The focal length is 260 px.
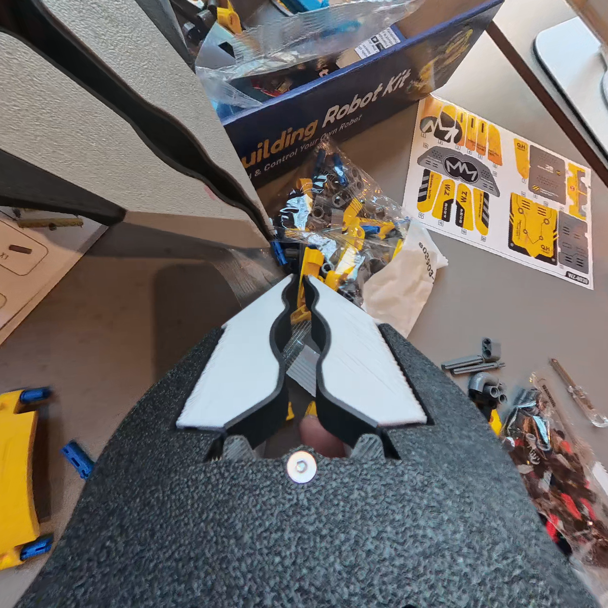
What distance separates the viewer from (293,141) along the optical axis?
0.147 metres

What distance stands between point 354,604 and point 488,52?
15.72 inches

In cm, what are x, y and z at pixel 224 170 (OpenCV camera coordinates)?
(-3.0, -5.0, 9.6)

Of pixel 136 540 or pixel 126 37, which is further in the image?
pixel 126 37

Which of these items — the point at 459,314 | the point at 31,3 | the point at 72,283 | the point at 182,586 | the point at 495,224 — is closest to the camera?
the point at 182,586

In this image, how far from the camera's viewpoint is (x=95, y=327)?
13.4cm

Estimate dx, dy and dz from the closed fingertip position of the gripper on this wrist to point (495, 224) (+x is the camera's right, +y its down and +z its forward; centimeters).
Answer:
(15.9, -5.1, 5.9)

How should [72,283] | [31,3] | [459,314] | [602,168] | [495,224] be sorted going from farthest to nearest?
[602,168]
[495,224]
[459,314]
[72,283]
[31,3]

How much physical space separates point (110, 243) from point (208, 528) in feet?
0.504

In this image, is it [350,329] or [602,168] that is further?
[602,168]

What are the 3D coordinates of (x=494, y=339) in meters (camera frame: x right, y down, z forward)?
(0.142, 0.026, 0.190)

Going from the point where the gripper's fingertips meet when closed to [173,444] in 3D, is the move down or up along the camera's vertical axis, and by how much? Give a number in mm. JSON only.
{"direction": "down", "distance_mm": 47}

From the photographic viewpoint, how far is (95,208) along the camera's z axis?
6.7cm

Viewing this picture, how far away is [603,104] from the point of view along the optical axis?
27.1 cm

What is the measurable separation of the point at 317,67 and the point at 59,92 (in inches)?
6.68

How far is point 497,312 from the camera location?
19.6cm

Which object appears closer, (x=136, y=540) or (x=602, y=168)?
(x=136, y=540)

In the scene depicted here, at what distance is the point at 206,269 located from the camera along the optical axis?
0.153 meters

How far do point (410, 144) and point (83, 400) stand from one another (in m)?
0.276

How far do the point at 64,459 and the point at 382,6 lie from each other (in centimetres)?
25.3

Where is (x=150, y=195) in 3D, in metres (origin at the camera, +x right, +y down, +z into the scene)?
(-0.046, -0.032, 0.076)

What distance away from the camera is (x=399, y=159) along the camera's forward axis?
0.660ft

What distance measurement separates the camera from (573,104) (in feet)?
0.852

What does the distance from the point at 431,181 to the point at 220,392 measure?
221mm

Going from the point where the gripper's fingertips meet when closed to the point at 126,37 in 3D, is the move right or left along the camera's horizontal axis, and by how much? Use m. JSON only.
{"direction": "left", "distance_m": 0.050}

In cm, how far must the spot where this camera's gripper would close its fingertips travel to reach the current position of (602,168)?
34.2

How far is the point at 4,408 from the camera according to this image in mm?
113
